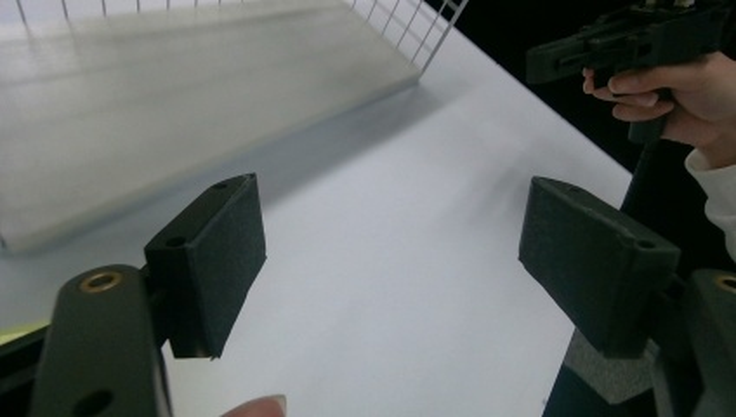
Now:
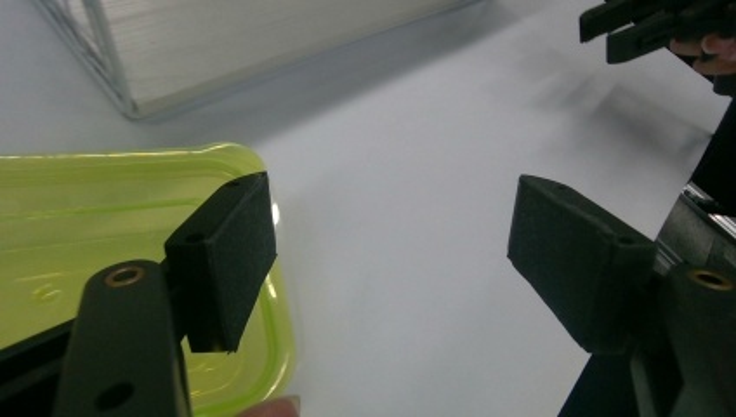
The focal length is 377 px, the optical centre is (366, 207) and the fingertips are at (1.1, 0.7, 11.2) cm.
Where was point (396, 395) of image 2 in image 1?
out of view
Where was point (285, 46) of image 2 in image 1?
[200, 154]
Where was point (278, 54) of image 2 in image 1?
[191, 165]
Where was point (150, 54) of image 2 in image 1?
[31, 179]
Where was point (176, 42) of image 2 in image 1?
[66, 160]
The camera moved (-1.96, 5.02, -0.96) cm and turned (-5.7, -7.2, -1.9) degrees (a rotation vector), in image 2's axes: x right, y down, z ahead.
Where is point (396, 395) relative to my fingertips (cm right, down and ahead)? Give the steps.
Match in image 1: out of view, so can't triangulate
Depth by eye ≈ 18.3 cm
Right of the camera = (x − centre x) × depth ÷ focal length = (396 − 366) × 18.3 ÷ 377 = 1.5 cm
Down from the camera = (y − centre y) × depth ÷ focal length = (395 − 207) × 18.3 ÷ 377 = 9.1 cm
From the fingertips = (right, down, depth) − fingertips = (1.5, 9.1, 18.3) − (1.1, 0.7, 11.2) = (0.4, 8.4, 7.1) cm
Would the fingertips close on that exact spot? no
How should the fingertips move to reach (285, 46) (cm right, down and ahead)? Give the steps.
Match in image 1: (200, 154)
Lens distortion: small
Without the rotation = (200, 154) rotated by (5.7, 7.2, 1.9) degrees = (254, 114)
Disparity in y = 114 − 46 = 68 px
Pixels from centre = 114 − 207 = -93 px
Depth = (focal length × move down − pixels from centre × move ahead) ÷ disparity = (377 × 5.02 − (-93) × (-0.96)) ÷ 68 = (1892.54 − 89.28) ÷ 68 = 1803.26 ÷ 68 = 26.5 cm
Right of the camera = (x − centre x) × depth ÷ focal length = (285 − 366) × 26.5 ÷ 377 = -5.7 cm
Down from the camera = (y − centre y) × depth ÷ focal length = (46 − 207) × 26.5 ÷ 377 = -11.3 cm
From the fingertips = (right, down, depth) − fingertips = (-5.7, -11.3, 26.5) − (1.1, 0.7, 11.2) = (-6.8, -12.0, 15.3) cm
Would the fingertips close on that exact spot? no
